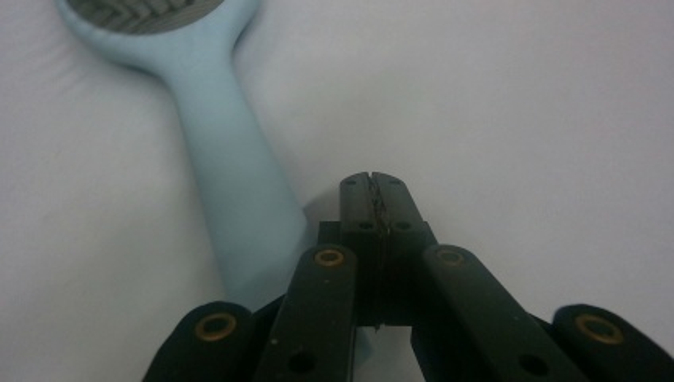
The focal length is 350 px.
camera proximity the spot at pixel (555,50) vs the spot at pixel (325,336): The spot at pixel (325,336)
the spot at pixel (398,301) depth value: 3.1 inches
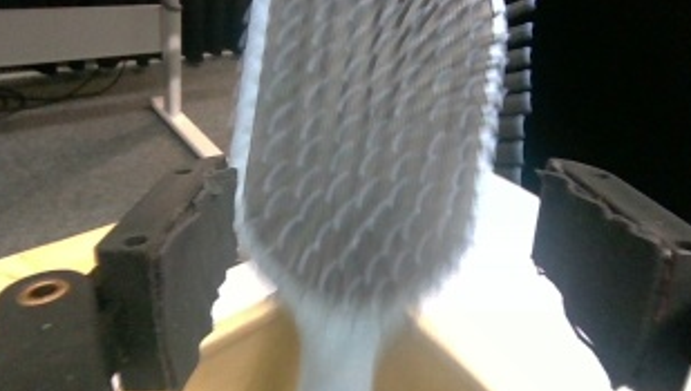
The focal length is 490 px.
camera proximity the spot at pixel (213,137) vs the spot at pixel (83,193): The spot at pixel (83,193)
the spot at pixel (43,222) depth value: 47.2 inches
